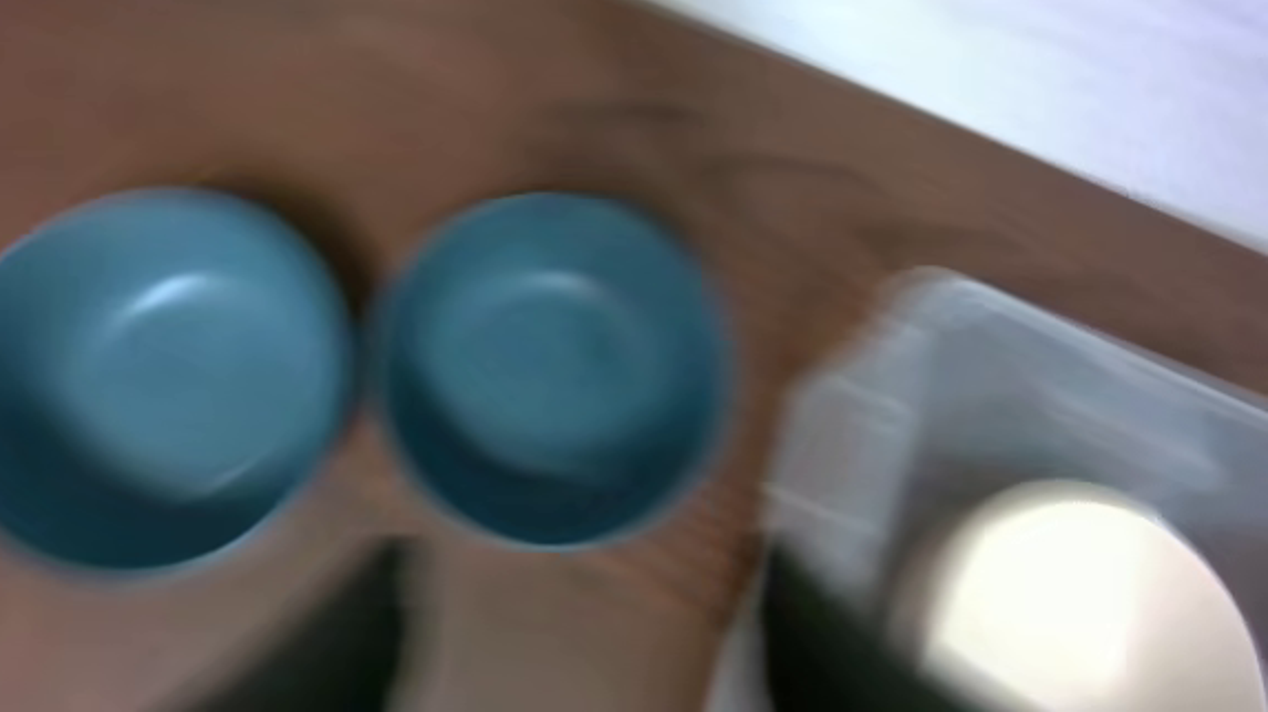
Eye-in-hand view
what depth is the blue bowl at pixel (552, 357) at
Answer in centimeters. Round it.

40 centimeters

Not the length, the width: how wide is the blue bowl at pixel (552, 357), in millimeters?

170 millimeters

